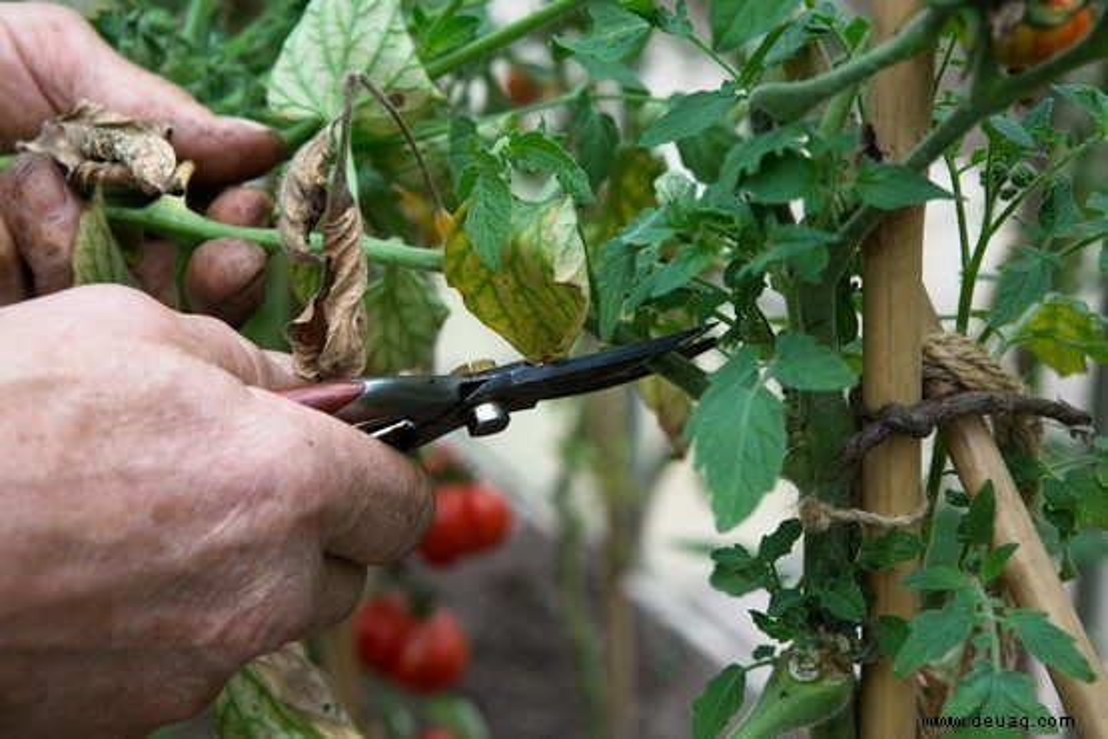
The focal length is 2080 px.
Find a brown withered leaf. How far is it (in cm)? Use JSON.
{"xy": [334, 304], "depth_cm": 52.0}
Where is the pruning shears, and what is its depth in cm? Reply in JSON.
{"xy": [482, 392], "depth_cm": 52.9}
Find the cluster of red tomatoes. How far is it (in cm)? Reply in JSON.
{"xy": [418, 618], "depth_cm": 128.1}
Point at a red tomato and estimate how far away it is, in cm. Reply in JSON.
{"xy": [466, 522], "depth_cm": 127.5}
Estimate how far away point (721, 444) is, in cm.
43.1
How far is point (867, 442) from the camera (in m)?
0.481
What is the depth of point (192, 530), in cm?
48.0
